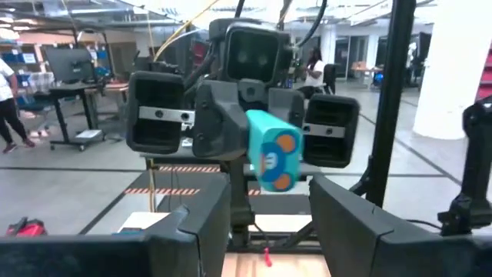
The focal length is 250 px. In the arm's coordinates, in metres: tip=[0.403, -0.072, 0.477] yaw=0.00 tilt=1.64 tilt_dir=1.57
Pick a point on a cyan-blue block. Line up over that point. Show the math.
Cyan-blue block: pixel (275, 137)
Spot straight below the gripper: (271, 184)
Gap right in the picture ~ 0.000 m
Gap up in the picture ~ -0.013 m (as if seen from straight overhead; perspective puts the point's pixel above the landing spot)
Picture right, in the arm's axes = (cos(yaw), sin(yaw)) = (cos(0.00), sin(0.00)) = (1.000, 0.000)
Picture up, in the arm's axes = (-sin(yaw), cos(yaw)) = (0.000, 1.000)
Move = gap right * picture right + gap up * picture up = 0.000 * (1.000, 0.000) + (-0.013) * (0.000, 1.000) = (0.000, -0.013) m
Goal = tip + move = (0.403, -0.072) + (0.000, -0.013) = (0.403, -0.085) m
Distance to move = sqrt(0.000**2 + (-0.013)**2) = 0.013 m
Already lined up (within 0.02 m)? 0.013 < 0.02, so yes
